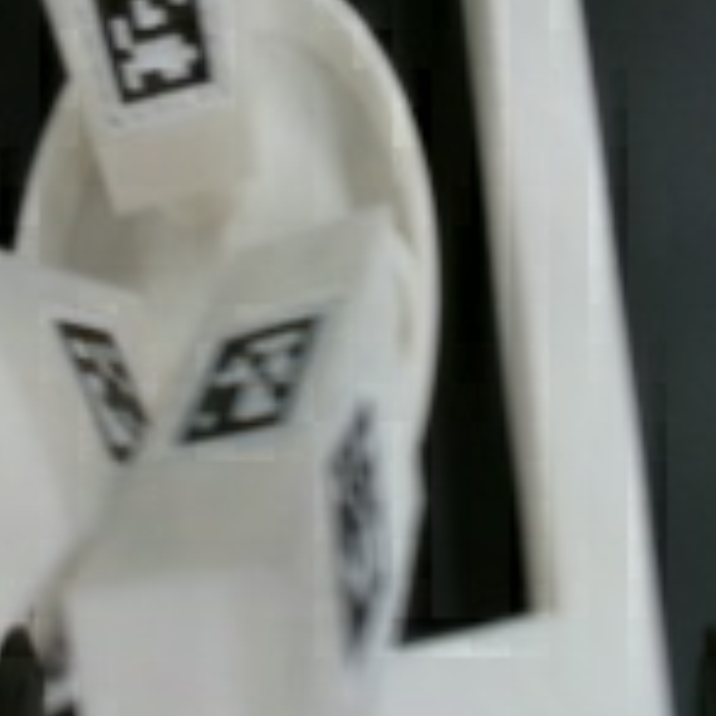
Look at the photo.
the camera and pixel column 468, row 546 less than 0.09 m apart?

No.

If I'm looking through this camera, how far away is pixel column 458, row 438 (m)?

0.205 m, roughly.

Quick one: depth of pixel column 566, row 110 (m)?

0.184 m.

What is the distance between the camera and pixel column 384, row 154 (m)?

Maybe 0.195 m.

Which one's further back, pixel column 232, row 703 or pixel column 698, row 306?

I'd go with pixel column 698, row 306.

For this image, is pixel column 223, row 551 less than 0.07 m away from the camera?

No.

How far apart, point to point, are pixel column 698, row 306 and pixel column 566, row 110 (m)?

I get 0.055 m.

